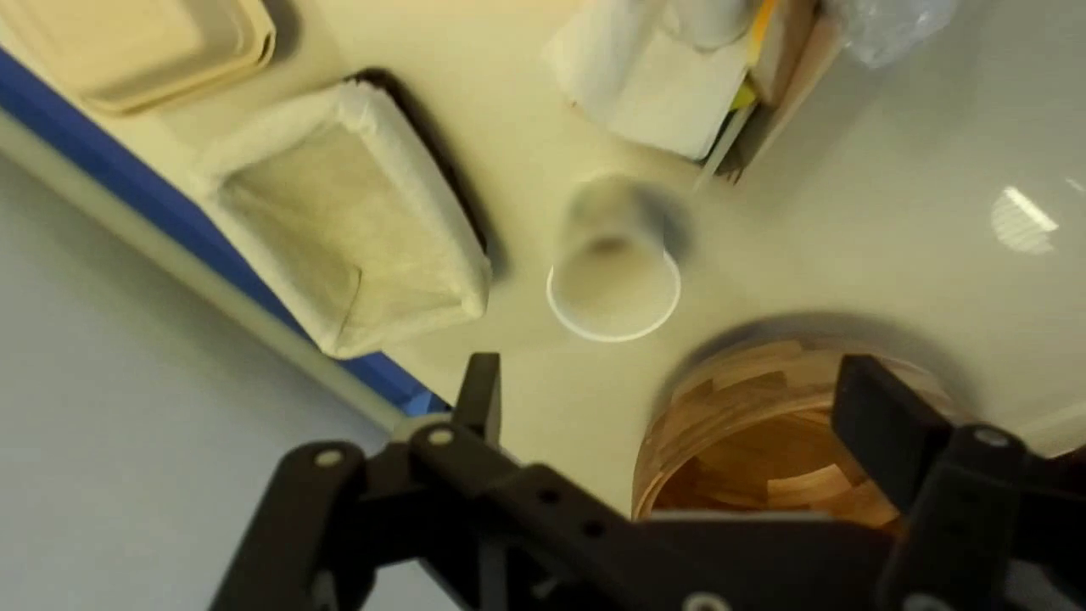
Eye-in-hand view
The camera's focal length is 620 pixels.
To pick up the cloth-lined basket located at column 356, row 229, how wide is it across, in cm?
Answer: 14.8 centimeters.
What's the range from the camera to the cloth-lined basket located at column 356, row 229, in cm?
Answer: 50.7 centimeters.
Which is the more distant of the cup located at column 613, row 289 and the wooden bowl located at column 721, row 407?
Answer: The cup.
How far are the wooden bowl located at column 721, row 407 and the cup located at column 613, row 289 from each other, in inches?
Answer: 5.6 inches.
